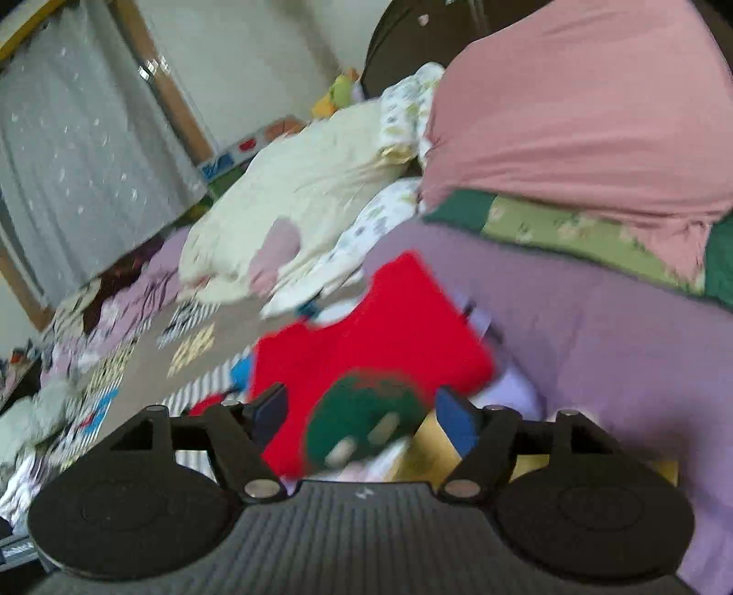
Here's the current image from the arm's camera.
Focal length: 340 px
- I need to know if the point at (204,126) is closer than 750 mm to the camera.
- No
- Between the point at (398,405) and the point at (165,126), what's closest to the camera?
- The nearer one is the point at (398,405).
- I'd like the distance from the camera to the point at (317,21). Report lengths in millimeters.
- 1132 mm or so.
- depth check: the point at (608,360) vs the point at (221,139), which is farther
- The more distant is the point at (221,139).
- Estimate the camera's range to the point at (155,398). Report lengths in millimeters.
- Its depth is about 549 mm.
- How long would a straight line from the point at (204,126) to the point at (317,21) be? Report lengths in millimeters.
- My estimate is 733 mm.
